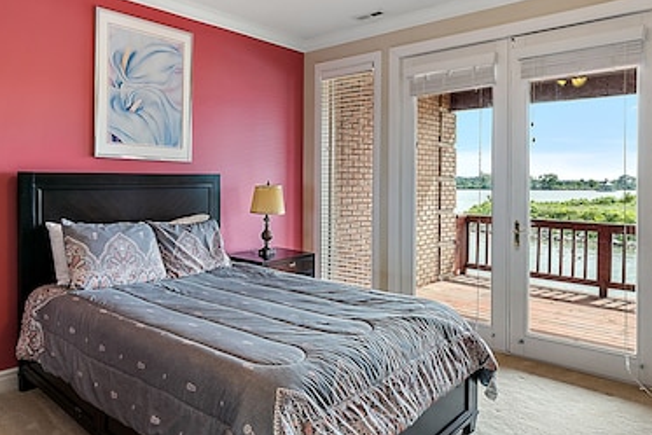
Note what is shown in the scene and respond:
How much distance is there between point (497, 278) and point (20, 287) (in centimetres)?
336

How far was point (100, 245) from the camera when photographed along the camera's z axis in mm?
2844

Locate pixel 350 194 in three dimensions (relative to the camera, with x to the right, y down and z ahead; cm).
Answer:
(21, -24, 487)

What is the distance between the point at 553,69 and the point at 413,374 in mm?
2549

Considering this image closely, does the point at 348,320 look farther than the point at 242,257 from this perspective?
No

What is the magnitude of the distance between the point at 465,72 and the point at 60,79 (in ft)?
9.96

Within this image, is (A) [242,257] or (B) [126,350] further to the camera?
(A) [242,257]

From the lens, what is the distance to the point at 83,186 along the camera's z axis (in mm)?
3125

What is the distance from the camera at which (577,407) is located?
3.22 meters

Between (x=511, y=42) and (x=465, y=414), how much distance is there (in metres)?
2.62

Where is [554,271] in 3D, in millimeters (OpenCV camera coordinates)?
(1587, 361, 3826)

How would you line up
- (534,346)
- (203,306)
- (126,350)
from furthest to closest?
(534,346) > (203,306) > (126,350)

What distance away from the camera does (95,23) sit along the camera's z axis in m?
3.17

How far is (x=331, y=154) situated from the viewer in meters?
4.98

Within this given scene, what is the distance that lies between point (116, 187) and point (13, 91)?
91 centimetres

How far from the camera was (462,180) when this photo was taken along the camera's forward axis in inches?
164

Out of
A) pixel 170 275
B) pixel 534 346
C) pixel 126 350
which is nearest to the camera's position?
pixel 126 350

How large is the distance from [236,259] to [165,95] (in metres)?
1.43

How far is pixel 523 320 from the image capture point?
3.94 m

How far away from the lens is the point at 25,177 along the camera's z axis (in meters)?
2.82

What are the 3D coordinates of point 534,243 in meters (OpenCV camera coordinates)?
(1.47, 0.17, 3.86)

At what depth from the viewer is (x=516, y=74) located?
3817 mm

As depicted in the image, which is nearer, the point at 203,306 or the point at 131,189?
the point at 203,306
